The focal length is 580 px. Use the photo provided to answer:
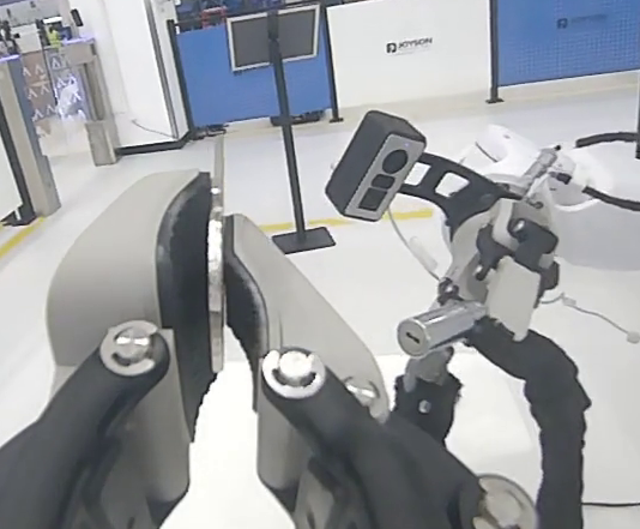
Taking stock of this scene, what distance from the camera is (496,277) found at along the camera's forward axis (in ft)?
1.060

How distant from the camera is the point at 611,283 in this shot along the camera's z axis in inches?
93.71

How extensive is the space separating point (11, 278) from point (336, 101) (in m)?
2.789

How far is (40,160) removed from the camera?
363.6 centimetres

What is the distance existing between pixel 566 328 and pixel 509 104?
2.622m

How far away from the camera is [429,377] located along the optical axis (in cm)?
29.9

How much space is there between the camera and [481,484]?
82mm

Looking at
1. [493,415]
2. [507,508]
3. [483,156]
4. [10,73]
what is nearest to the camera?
[507,508]

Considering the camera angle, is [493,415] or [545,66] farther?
[545,66]

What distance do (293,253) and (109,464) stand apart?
110.11 inches

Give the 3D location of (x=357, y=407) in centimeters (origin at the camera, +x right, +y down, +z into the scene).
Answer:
(0.5, 2.0, 8.7)

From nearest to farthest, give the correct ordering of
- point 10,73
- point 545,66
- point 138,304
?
point 138,304 < point 10,73 < point 545,66

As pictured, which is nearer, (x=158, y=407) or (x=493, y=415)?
(x=158, y=407)

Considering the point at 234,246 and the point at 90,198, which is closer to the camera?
the point at 234,246

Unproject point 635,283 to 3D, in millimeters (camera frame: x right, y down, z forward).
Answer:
(1177, 66, 2361)

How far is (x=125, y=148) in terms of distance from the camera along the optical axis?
15.385ft

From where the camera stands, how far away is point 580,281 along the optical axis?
95.63 inches

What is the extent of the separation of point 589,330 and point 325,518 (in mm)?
2260

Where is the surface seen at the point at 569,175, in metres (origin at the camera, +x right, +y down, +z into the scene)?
(0.174, -0.063, 0.429)

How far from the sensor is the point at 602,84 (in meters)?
4.394

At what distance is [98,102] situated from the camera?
442.0 cm

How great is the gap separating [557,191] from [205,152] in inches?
167.71

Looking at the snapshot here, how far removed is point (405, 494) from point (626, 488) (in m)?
1.750
